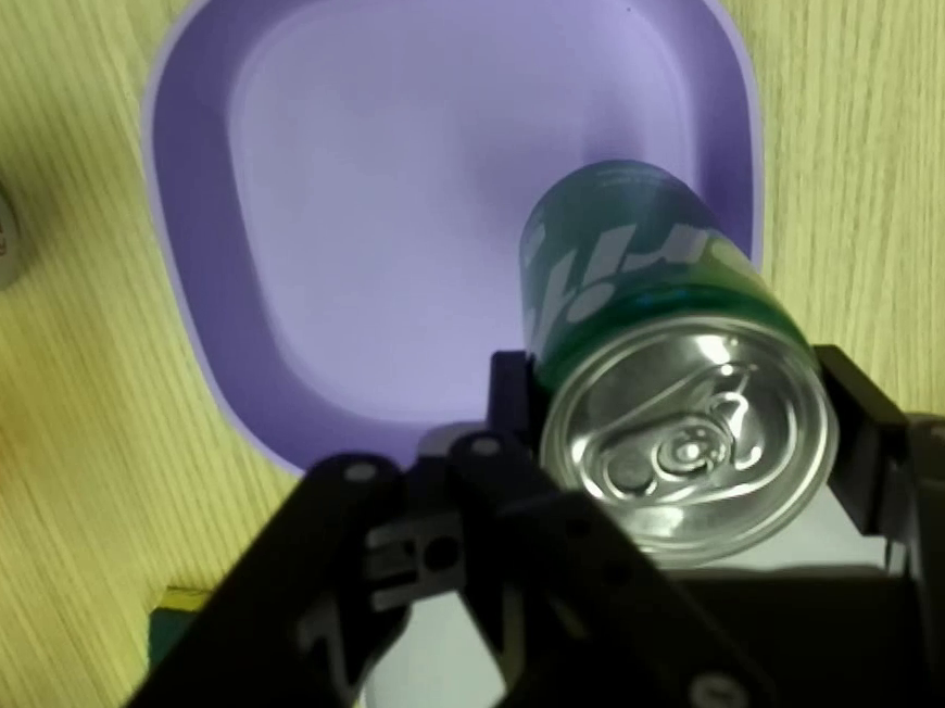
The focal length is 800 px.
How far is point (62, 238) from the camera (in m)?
0.28
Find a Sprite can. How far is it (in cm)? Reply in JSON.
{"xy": [690, 429], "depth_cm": 14.0}
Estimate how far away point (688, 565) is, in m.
0.15
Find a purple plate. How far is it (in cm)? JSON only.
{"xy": [405, 68], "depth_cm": 25.2}
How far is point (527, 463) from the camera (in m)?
0.12
